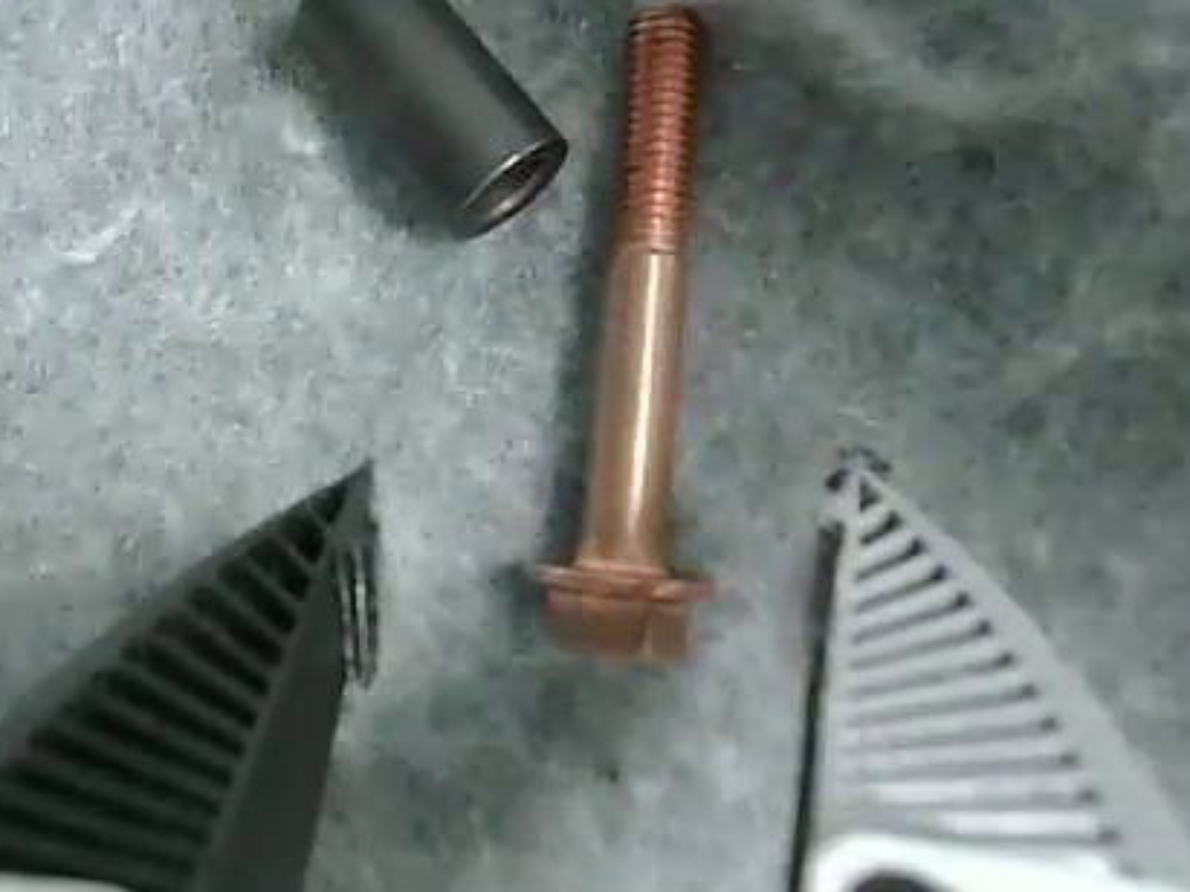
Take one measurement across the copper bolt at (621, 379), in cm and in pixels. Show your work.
True size ≈ 6.1 cm
Edges: (620, 652), (623, 128)
Size in the image = √((623 − 620)² + (652 − 128)²) = 524 px
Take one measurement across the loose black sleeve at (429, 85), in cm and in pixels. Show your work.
True size ≈ 1.7 cm
Edges: (375, 134), (481, 40)
Size in the image = √((481 − 375)² + (134 − 40)²) = 142 px
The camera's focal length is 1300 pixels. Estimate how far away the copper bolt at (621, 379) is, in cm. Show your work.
Distance = focal length × true size ÷ size in the image = 1300 × 6.1 ÷ 524 = 15.1 cm
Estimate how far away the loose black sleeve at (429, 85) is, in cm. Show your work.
Distance = focal length × true size ÷ size in the image = 1300 × 1.7 ÷ 142 = 15.6 cm
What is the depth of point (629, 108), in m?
0.156
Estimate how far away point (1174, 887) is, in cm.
7.2
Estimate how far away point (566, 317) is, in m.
0.157
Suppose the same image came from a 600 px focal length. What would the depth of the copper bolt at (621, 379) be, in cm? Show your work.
Distance = focal length × true size ÷ size in the image = 600 × 6.1 ÷ 524 = 7.0 cm
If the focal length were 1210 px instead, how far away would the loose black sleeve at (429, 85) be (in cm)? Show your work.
Distance = focal length × true size ÷ size in the image = 1210 × 1.7 ÷ 142 = 14.5 cm
